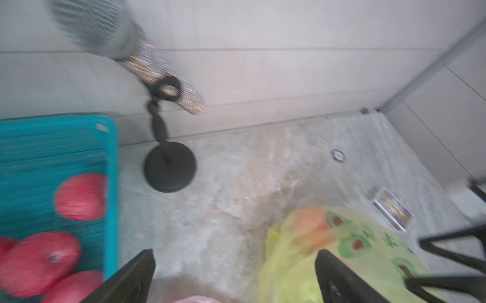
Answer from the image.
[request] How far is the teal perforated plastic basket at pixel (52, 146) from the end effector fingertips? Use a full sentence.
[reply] The distance from the fingertips to the teal perforated plastic basket at pixel (52, 146) is 378 mm.
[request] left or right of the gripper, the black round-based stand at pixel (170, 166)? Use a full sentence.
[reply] Relative to the gripper, the black round-based stand at pixel (170, 166) is on the left.
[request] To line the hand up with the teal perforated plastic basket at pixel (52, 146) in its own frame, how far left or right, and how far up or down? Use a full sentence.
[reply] To line the gripper up with the teal perforated plastic basket at pixel (52, 146) in its own frame, it should move 316 mm to the left and 27 mm down.
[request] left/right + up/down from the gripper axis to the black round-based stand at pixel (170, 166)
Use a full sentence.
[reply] Aligning the claw with the black round-based stand at pixel (170, 166) in the gripper's frame takes 139 mm to the left and 89 mm down.
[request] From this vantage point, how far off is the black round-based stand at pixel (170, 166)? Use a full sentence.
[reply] The black round-based stand at pixel (170, 166) lies at roughly 358 mm from the camera.
